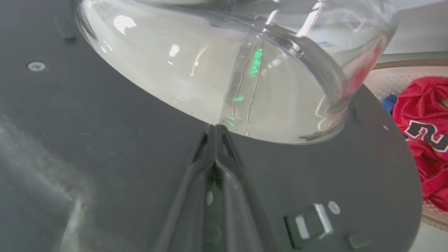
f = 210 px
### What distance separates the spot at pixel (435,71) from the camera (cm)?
35.7 centimetres.

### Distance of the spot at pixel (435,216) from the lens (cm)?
30.7 centimetres.

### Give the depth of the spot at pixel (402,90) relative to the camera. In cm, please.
Roughly 46.1 centimetres from the viewpoint.

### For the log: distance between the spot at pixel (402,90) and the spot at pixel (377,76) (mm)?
My estimate is 74 millimetres.

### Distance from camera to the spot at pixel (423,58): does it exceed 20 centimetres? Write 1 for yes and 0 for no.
1

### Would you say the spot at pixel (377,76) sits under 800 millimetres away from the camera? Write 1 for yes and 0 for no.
1

